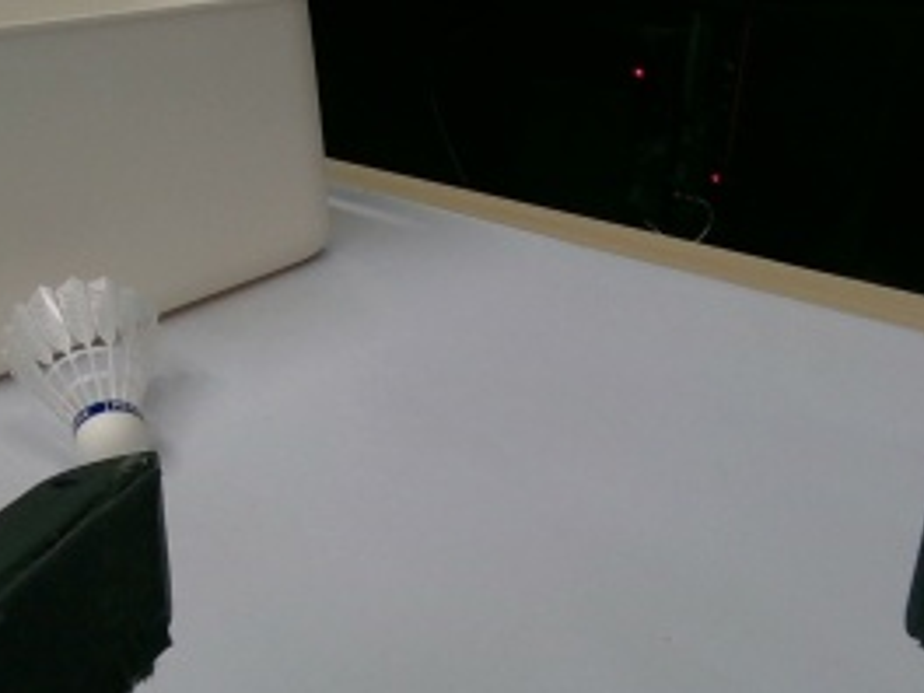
Measure the width of the white shuttlecock at pixel x=78, y=334 from the image. Answer in inches. Roughly is fine.
2 in
Give the depth of the white shuttlecock at pixel x=78, y=334 relative to the camera.
1: 12 in
2: 7 in
1
